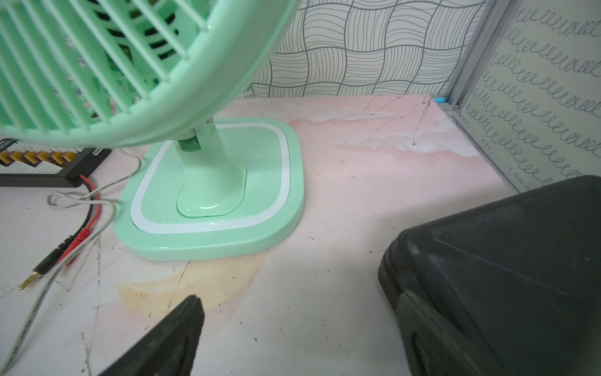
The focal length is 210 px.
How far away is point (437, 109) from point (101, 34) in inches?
16.61

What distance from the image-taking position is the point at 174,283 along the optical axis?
0.591 feet

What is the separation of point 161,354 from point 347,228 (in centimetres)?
17.1

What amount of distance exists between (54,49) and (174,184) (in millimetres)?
175

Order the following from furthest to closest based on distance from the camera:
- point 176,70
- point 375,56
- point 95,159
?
1. point 375,56
2. point 95,159
3. point 176,70

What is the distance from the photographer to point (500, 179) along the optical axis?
25.0 centimetres

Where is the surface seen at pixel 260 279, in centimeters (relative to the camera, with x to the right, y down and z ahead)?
(-3.1, 7.7, 18.1)

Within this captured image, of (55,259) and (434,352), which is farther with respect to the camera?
(55,259)

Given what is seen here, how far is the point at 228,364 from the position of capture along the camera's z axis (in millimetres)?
145

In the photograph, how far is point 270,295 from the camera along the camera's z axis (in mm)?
173

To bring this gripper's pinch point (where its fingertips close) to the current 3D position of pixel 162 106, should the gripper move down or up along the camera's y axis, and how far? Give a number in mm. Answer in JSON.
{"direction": "up", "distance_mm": 75}

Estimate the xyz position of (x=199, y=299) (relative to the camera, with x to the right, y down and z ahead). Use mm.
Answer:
(-44, 49, 96)

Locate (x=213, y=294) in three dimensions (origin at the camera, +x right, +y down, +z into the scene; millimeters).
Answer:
(-70, 86, 174)

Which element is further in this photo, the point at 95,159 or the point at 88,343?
the point at 95,159

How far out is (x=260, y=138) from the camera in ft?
0.899

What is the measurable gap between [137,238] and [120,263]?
0.031m

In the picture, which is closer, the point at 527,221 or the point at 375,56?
the point at 527,221

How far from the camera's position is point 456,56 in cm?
38.0

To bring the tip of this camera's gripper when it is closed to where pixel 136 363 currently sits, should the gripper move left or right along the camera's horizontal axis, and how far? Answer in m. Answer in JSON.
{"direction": "left", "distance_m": 0.047}

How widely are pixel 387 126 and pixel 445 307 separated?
0.870ft

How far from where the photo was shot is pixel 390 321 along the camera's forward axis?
15.9 cm

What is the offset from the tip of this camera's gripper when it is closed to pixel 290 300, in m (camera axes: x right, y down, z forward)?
(-0.006, 0.038, 0.075)

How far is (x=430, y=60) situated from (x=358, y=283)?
0.401 metres

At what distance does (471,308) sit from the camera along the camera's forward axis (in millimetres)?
107

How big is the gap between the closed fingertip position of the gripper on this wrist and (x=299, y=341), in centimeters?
8.1

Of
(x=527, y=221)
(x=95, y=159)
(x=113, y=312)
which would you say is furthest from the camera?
(x=95, y=159)

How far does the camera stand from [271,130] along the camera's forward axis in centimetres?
28.5
